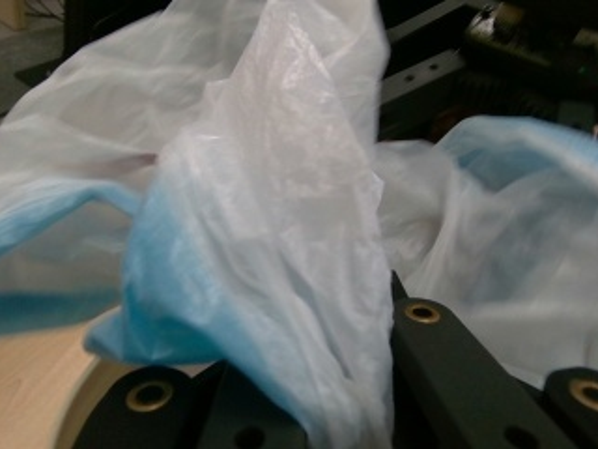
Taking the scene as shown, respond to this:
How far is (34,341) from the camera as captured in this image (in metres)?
0.358

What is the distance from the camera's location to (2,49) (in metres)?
1.523

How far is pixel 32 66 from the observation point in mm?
1525

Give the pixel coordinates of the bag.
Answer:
(268,188)

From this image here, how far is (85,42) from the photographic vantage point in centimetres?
142.9

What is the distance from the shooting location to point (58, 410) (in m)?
0.333

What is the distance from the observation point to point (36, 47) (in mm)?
1602
